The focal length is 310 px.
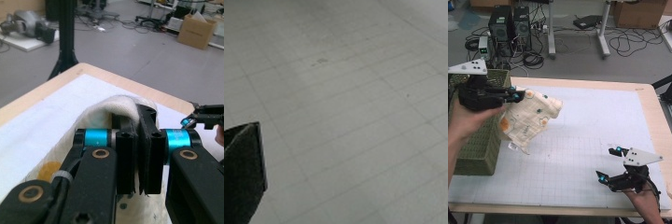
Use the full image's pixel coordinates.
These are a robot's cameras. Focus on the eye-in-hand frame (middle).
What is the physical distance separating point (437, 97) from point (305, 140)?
10.7 centimetres

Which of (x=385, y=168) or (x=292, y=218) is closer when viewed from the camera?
(x=292, y=218)

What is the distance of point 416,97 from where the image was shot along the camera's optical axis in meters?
0.232

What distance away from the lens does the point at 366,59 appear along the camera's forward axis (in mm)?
271

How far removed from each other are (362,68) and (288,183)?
12.5 cm

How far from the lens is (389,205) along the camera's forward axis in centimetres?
16.6

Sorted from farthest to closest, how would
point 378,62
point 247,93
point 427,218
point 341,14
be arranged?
1. point 341,14
2. point 378,62
3. point 247,93
4. point 427,218

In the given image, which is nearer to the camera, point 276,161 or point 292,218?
point 292,218

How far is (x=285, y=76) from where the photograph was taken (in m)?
0.255

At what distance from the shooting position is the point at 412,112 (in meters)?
0.221

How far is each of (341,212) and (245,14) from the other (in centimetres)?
25.5

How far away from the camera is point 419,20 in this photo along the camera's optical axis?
1.056 ft

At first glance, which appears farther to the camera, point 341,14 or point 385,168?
point 341,14

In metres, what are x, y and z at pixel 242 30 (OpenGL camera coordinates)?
(-0.091, 0.081, -0.315)

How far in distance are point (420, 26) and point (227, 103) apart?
203 millimetres

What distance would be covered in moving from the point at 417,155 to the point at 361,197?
4.8 centimetres

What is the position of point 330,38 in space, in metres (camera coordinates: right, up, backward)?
(-0.005, 0.070, -0.299)

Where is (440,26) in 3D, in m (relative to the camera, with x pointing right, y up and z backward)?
(0.108, 0.089, -0.312)

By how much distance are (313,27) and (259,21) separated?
5.8 cm

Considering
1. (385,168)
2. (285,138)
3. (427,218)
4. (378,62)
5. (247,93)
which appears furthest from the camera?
(378,62)

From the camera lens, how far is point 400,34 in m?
0.302

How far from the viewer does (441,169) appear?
183 mm

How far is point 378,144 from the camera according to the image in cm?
19.9
